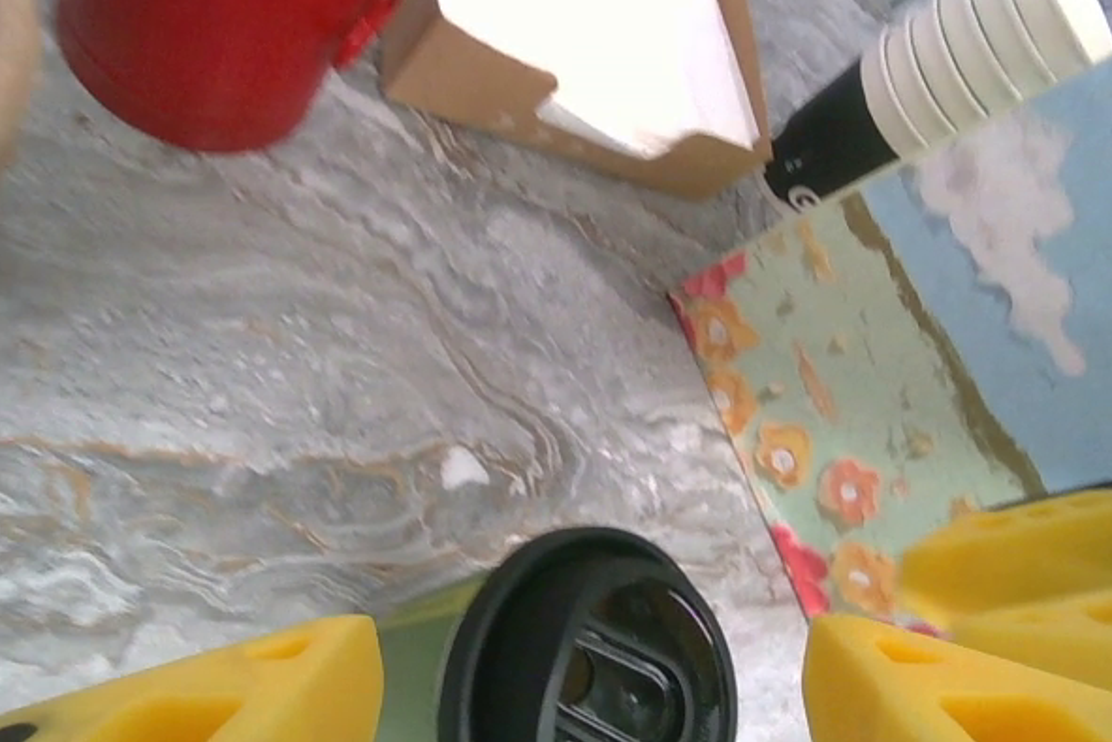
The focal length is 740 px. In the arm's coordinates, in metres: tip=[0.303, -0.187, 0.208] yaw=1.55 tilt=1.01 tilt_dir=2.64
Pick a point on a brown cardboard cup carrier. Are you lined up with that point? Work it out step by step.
Brown cardboard cup carrier: pixel (435, 70)
Spot straight below the gripper: (241, 674)
Error right in the image ≈ 0.030 m
Error up in the image ≈ 0.243 m
Image right, in the arm's axes = (cos(yaw), sin(yaw)) = (cos(1.55), sin(1.55)) = (0.021, 1.000)
Image up, in the arm's axes = (-sin(yaw), cos(yaw)) = (-1.000, 0.021)
Move = error right × image right + error up × image up = 0.030 × (0.021, 1.000) + 0.243 × (-1.000, 0.021) = (-0.242, 0.035) m
Goal = tip + move = (0.303, -0.187) + (-0.242, 0.035) = (0.061, -0.152) m
Distance to move = √((-0.242)² + 0.035²) = 0.245 m
Lined up (within 0.02 m)? 0.245 ≥ 0.02, so no
